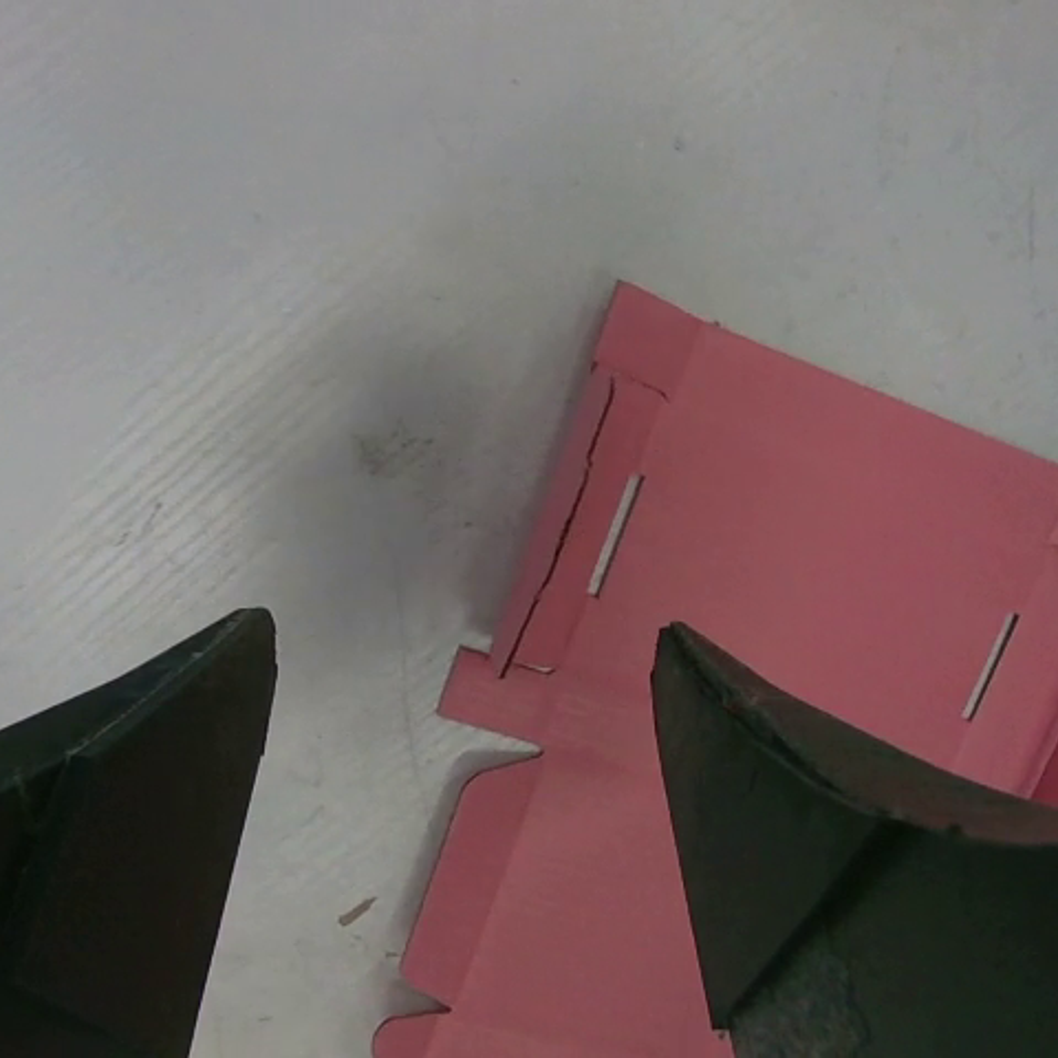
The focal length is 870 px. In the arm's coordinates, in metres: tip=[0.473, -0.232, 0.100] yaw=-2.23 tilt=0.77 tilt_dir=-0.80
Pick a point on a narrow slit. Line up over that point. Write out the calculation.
Narrow slit: pixel (1010, 622)
Where the gripper would land: (435, 565)
Offset right in the picture ≈ 0.172 m
Offset up in the picture ≈ -0.020 m
Picture right, in the arm's axes = (cos(yaw), sin(yaw)) = (cos(-2.23), sin(-2.23)) = (-0.612, -0.790)
Picture up, in the arm's axes = (-sin(yaw), cos(yaw)) = (0.790, -0.612)
Move = offset right × picture right + offset up × picture up = 0.172 × (-0.612, -0.790) + (-0.020) × (0.790, -0.612) = (-0.121, -0.124) m
New position = tip + move = (0.473, -0.232) + (-0.121, -0.124) = (0.352, -0.356) m
Distance to move = √((-0.121)² + (-0.124)²) = 0.173 m
Lined up before moving (within 0.02 m)? 0.173 ≥ 0.02, so no
